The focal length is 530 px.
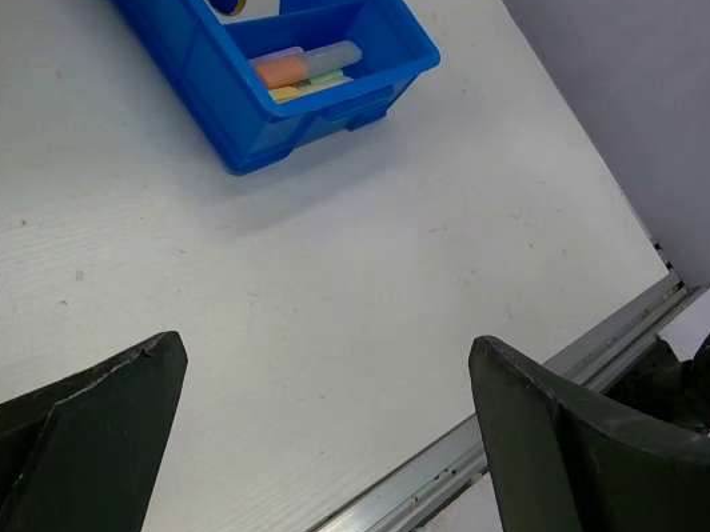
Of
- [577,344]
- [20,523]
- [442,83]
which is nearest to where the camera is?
[20,523]

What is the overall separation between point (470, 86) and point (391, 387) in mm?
386

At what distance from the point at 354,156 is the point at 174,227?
0.18 m

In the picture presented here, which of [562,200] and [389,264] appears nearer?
[389,264]

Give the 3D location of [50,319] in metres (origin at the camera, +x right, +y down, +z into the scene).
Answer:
(-0.176, 0.031, 0.296)

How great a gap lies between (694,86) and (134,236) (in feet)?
2.25

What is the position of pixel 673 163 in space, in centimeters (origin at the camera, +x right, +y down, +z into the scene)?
(42.3, -13.6, 70.5)

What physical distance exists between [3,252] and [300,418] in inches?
8.17

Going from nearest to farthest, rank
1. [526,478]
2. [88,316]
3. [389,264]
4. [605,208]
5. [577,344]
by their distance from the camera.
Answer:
[526,478], [88,316], [389,264], [577,344], [605,208]

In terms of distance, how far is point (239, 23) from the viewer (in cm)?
38.1

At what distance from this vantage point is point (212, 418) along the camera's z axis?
12.61 inches

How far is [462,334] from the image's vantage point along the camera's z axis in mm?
454

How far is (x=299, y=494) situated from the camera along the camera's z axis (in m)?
0.33

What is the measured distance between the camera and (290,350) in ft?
1.20

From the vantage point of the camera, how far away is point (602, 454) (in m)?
0.07

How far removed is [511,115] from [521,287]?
235mm

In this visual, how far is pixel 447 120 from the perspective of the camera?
56.6 centimetres

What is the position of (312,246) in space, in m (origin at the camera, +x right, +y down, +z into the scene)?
(-0.033, -0.015, 0.411)

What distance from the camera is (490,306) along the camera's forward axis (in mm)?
486

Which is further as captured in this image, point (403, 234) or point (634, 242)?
point (634, 242)

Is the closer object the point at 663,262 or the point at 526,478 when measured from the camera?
the point at 526,478

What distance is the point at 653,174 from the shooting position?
0.73 meters

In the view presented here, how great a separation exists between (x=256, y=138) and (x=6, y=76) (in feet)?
0.55
